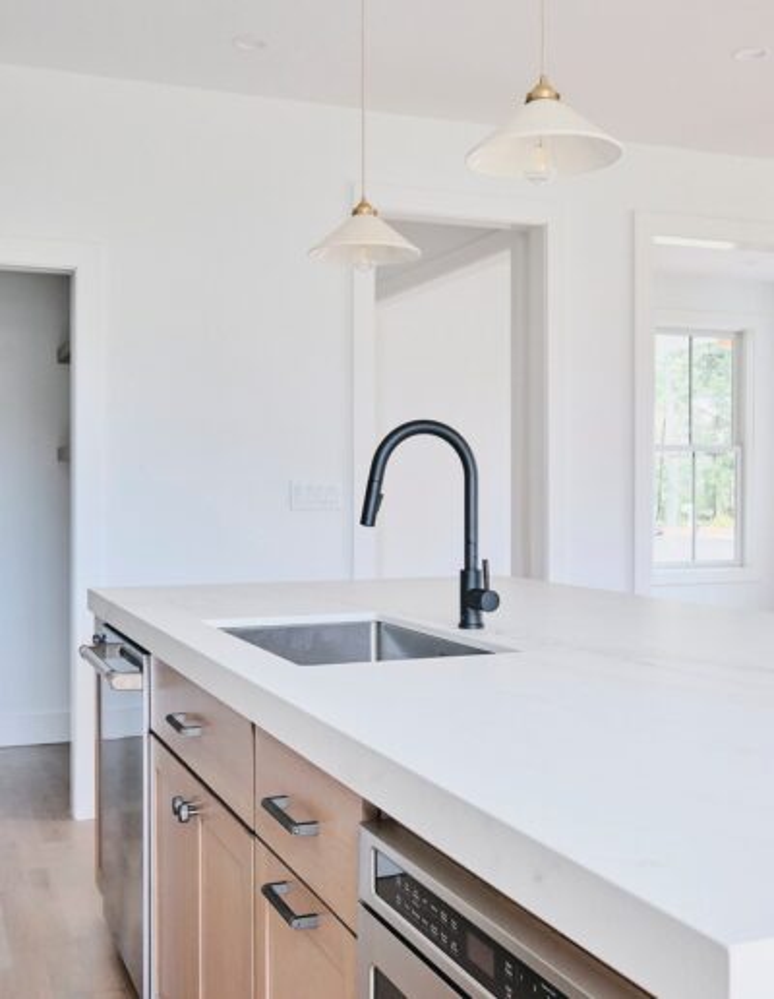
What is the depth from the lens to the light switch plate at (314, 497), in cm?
446.1
